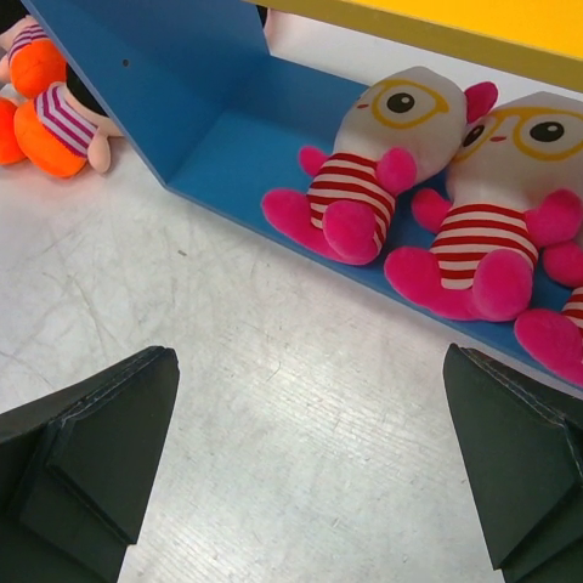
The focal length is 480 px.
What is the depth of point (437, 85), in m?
0.37
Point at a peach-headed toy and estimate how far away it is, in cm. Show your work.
Pixel: (401, 132)
Opposite edges: (305, 246), (436, 75)
Size in the image = sqrt((436 - 305)^2 + (246 - 75)^2) = 215 px
True size: about 17.1 cm
Distance = focal length * true size / size in the image = 480 * 17.1 / 215 = 38.2 cm
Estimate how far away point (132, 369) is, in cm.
11.7
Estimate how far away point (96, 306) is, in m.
0.46
